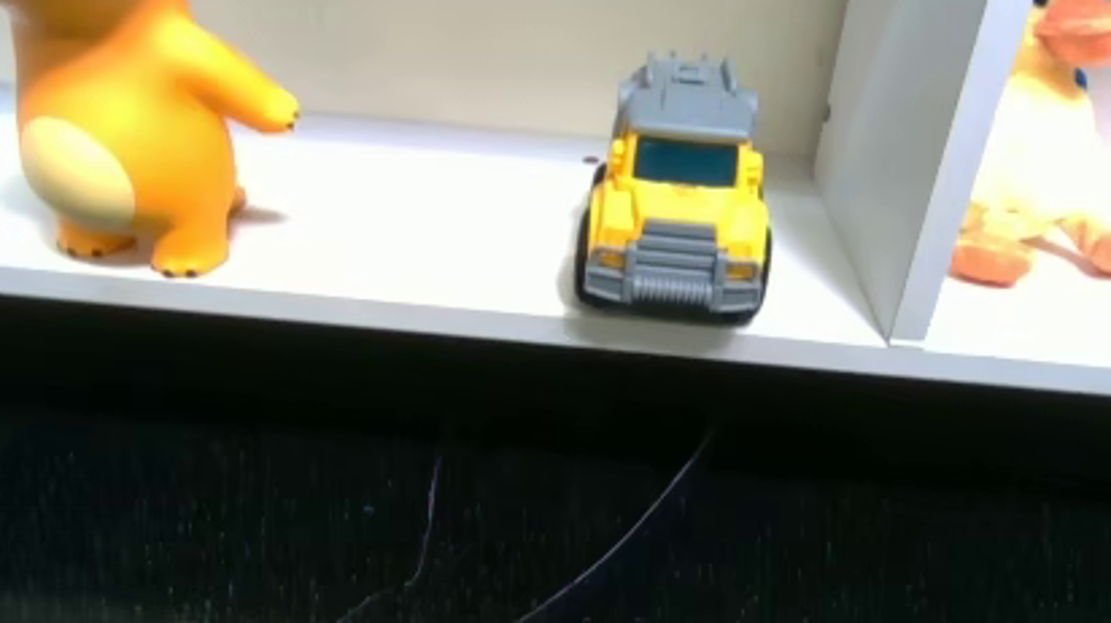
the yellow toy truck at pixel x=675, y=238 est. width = 0.053 metres.
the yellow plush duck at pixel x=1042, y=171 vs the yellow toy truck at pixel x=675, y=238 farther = The yellow plush duck.
